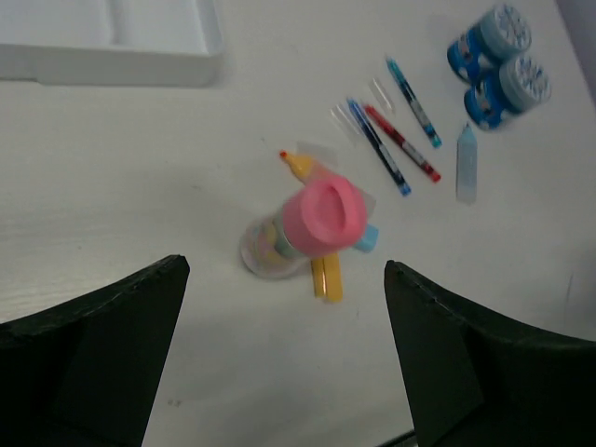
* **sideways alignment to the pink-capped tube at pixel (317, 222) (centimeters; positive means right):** +1.6
